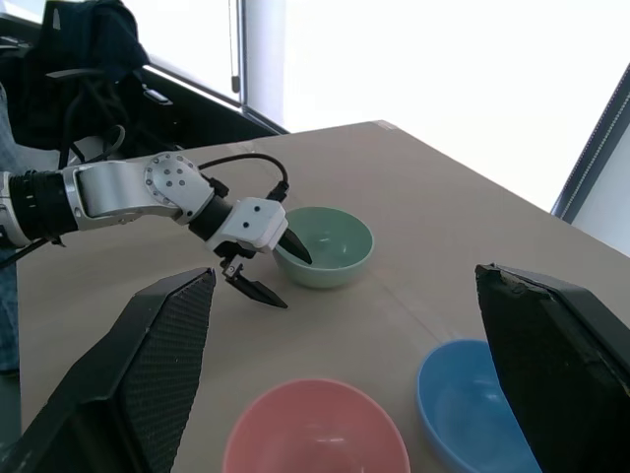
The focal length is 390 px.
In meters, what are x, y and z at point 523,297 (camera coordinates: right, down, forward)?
(0.043, 0.012, 0.078)

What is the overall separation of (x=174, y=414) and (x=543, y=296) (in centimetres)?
7.5

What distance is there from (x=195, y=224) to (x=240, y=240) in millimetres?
50

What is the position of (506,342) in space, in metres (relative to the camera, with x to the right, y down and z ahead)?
(0.043, 0.023, 0.085)

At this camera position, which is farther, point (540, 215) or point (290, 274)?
point (540, 215)

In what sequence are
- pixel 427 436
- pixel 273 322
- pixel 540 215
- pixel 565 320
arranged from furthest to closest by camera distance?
pixel 540 215, pixel 273 322, pixel 427 436, pixel 565 320

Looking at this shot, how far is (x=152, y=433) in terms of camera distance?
0.07 meters

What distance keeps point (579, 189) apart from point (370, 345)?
2.204 feet

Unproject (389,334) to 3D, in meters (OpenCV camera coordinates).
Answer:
(0.088, 0.109, 0.429)

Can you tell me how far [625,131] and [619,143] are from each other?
28 millimetres

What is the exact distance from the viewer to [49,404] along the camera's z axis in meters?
0.06

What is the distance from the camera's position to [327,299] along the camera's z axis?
1.513 ft

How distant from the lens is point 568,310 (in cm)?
7.0

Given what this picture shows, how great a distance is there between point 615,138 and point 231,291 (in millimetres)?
781

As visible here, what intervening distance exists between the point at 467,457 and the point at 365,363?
0.12 meters

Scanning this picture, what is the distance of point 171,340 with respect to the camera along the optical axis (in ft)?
0.24

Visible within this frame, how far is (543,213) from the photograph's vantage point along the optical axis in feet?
2.18

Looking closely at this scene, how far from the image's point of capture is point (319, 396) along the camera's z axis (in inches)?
12.52

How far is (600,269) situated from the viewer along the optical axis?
0.56 metres

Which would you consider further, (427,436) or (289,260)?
(289,260)

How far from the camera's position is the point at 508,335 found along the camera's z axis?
84 mm

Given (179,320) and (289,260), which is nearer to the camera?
(179,320)

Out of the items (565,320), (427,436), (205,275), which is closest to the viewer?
(565,320)
